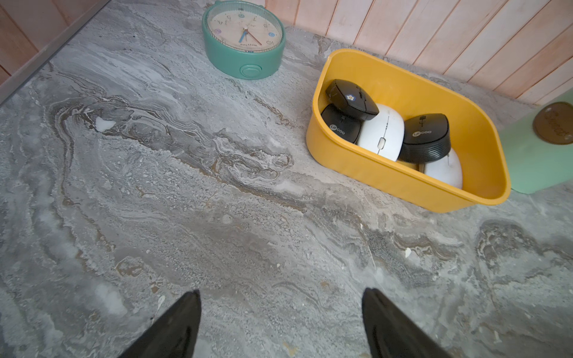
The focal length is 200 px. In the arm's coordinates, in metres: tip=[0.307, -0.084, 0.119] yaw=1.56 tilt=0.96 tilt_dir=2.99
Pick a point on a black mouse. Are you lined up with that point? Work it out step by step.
Black mouse: pixel (345, 126)
Spot straight below the gripper: (259, 295)
Offset right in the picture ≈ 0.098 m
Offset up in the picture ≈ 0.179 m
Picture right, in the arm's axes = (cos(yaw), sin(yaw)) = (cos(1.56), sin(1.56)) = (0.011, 1.000)
Picture up, in the arm's axes = (-sin(yaw), cos(yaw)) = (-1.000, 0.011)
Move = offset right × picture right + offset up × picture up = 0.098 × (0.011, 1.000) + 0.179 × (-1.000, 0.011) = (-0.178, 0.100) m
Target = tip + move = (0.307, -0.084) + (-0.178, 0.100) = (0.129, 0.016) m
Length of the move = √((-0.178)² + 0.100²) = 0.204 m
Lined up (within 0.02 m)? 0.204 ≥ 0.02, so no
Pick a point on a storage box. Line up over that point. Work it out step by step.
Storage box: pixel (394, 87)
Spot straight below the gripper: (259, 295)
Offset right in the picture ≈ 0.184 m
Offset up in the picture ≈ 0.254 m
Picture right, in the arm's axes = (cos(yaw), sin(yaw)) = (cos(1.56), sin(1.56)) = (0.011, 1.000)
Picture up, in the arm's axes = (-sin(yaw), cos(yaw)) = (-1.000, 0.011)
Move = offset right × picture right + offset up × picture up = 0.184 × (0.011, 1.000) + 0.254 × (-1.000, 0.011) = (-0.252, 0.187) m
Target = tip + move = (0.307, -0.084) + (-0.252, 0.187) = (0.055, 0.103) m
Length of the move = √((-0.252)² + 0.187²) = 0.314 m
Lined up to begin with (within 0.02 m)? 0.314 ≥ 0.02, so no
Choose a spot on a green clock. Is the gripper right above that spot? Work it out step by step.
Green clock: pixel (243, 31)
Spot straight below the gripper: (259, 295)
Offset right in the picture ≈ -0.043 m
Offset up in the picture ≈ 0.329 m
Picture right, in the arm's axes = (cos(yaw), sin(yaw)) = (cos(1.56), sin(1.56)) = (0.011, 1.000)
Picture up, in the arm's axes = (-sin(yaw), cos(yaw)) = (-1.000, 0.011)
Move = offset right × picture right + offset up × picture up = -0.043 × (0.011, 1.000) + 0.329 × (-1.000, 0.011) = (-0.329, -0.039) m
Target = tip + move = (0.307, -0.084) + (-0.329, -0.039) = (-0.022, -0.123) m
Length of the move = √((-0.329)² + (-0.039)²) = 0.331 m
Lined up (within 0.02 m)? 0.331 ≥ 0.02, so no
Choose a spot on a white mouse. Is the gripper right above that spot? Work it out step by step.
White mouse: pixel (380, 137)
Spot straight below the gripper: (259, 295)
Offset right in the picture ≈ 0.148 m
Offset up in the picture ≈ 0.172 m
Picture right, in the arm's axes = (cos(yaw), sin(yaw)) = (cos(1.56), sin(1.56)) = (0.011, 1.000)
Picture up, in the arm's axes = (-sin(yaw), cos(yaw)) = (-1.000, 0.011)
Move = offset right × picture right + offset up × picture up = 0.148 × (0.011, 1.000) + 0.172 × (-1.000, 0.011) = (-0.170, 0.150) m
Target = tip + move = (0.307, -0.084) + (-0.170, 0.150) = (0.137, 0.066) m
Length of the move = √((-0.170)² + 0.150²) = 0.227 m
Lined up (within 0.02 m)? 0.227 ≥ 0.02, so no
